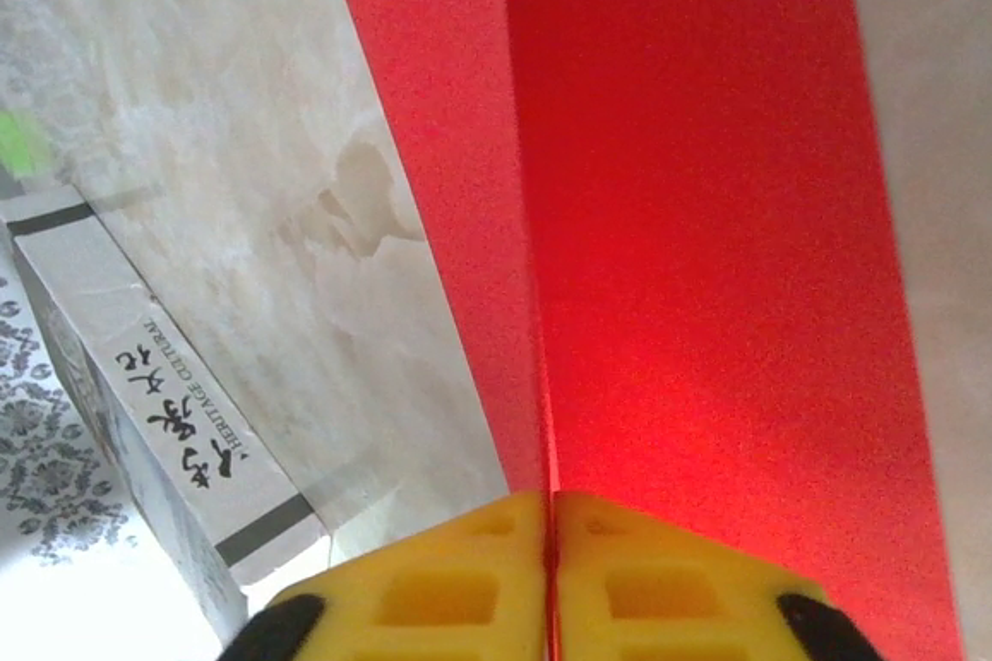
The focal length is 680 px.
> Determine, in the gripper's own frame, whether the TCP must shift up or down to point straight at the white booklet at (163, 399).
Down.
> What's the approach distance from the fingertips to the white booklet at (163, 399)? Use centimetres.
Approx. 19.3 centimeters.
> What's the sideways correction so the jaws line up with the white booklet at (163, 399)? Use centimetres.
18.4 centimeters to the left.
